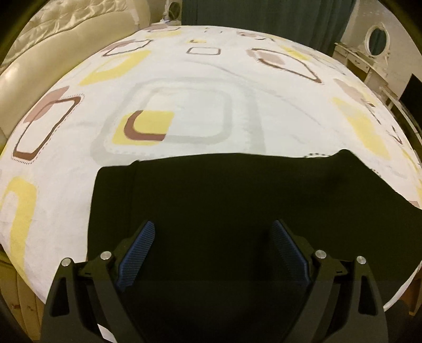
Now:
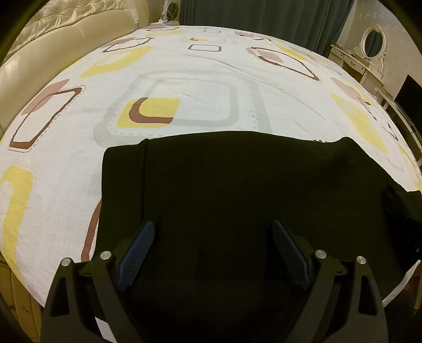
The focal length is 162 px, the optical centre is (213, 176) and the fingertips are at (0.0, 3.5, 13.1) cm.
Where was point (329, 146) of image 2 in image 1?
[325, 161]
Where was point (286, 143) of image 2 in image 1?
[277, 162]
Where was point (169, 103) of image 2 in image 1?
[163, 117]
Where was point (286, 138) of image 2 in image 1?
[277, 157]
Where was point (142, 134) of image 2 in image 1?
[135, 152]
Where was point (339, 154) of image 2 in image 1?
[333, 171]
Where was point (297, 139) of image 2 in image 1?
[289, 158]
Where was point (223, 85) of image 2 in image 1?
[218, 94]
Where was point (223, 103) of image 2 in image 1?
[217, 116]
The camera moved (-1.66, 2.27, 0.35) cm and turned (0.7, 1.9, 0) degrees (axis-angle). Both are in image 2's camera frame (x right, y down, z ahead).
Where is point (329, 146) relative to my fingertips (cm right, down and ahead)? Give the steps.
Same point in image 1: (325, 161)
Lens distortion: too large to triangulate
Depth by eye: about 15.8 cm
Right of the camera: about 14.2 cm
Down from the camera: about -3.7 cm
From the fingertips = (right, down, depth) - fingertips = (14.2, -3.7, 15.8) - (0.0, 3.5, 13.1) = (14.2, -7.2, 2.7) cm
Between the fingers? no
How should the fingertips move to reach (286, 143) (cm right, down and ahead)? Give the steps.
Same point in image 1: (277, 162)
Lens distortion: too large to triangulate
Depth by eye: about 14.1 cm
Right of the camera: about 7.0 cm
Down from the camera: about -3.2 cm
From the fingertips = (right, down, depth) - fingertips = (7.0, -3.2, 14.1) - (0.0, 3.5, 13.1) = (7.0, -6.7, 1.0) cm
Between the fingers? no
